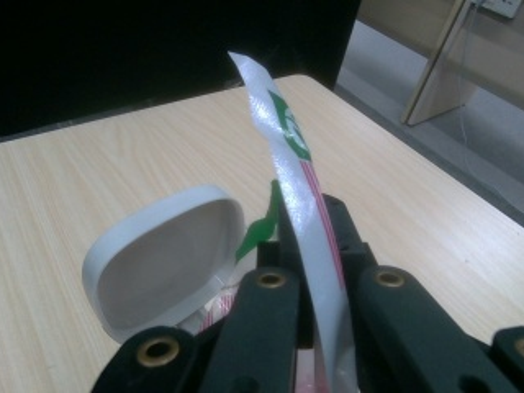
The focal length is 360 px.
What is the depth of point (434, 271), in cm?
36.8
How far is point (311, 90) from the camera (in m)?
0.596
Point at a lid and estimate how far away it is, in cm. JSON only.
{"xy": [166, 264], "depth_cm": 15.6}
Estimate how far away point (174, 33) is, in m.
0.857
